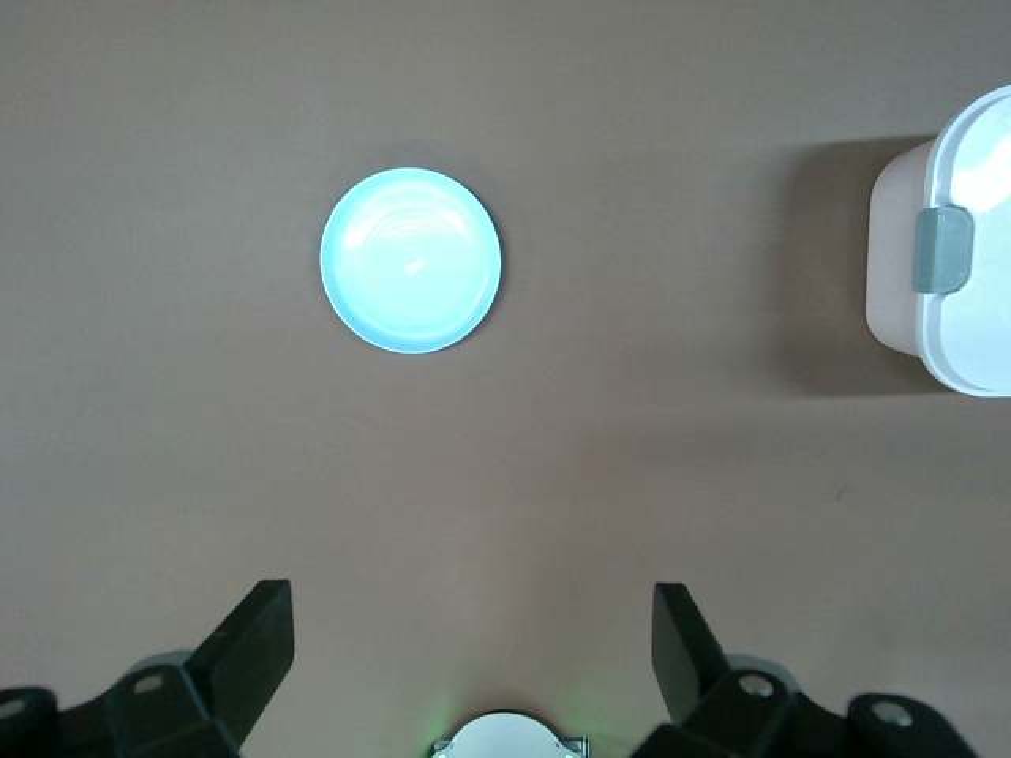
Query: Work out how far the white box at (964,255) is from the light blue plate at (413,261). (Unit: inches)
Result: Roughly 18.7 in in a straight line.
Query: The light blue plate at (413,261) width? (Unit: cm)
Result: Probably around 18.2 cm.
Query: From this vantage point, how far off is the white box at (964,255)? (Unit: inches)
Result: Somewhere near 18.3 in.
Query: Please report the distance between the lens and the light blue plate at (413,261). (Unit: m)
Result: The depth is 0.624 m.
